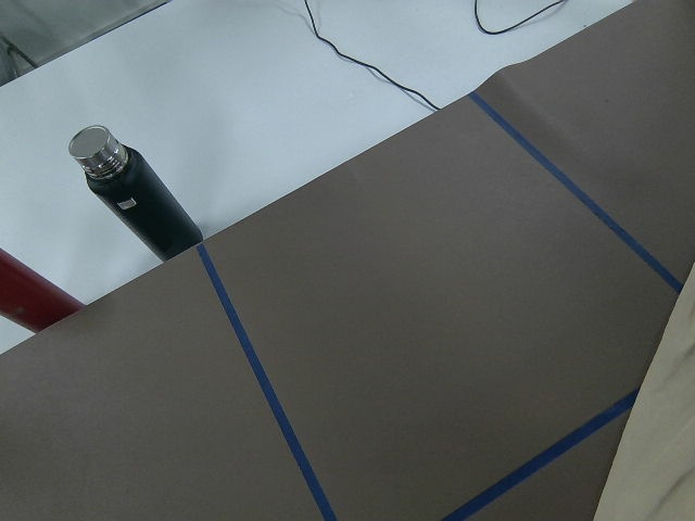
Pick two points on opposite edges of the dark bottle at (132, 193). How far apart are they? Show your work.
Actual size ≈ 6.6 cm
Endpoints: (114, 212), (153, 172)
Size in pixels = √((153 − 114)² + (212 − 172)²) = 56 px
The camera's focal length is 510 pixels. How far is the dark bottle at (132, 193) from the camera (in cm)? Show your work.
Depth = focal length × actual size / size in pixels = 510 × 6.6 / 56 = 60.1 cm
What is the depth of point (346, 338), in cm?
53.0
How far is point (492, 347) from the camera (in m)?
0.501
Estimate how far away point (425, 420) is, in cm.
47.8
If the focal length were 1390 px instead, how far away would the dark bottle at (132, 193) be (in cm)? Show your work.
Depth = focal length × actual size / size in pixels = 1390 × 6.6 / 56 = 163.8 cm
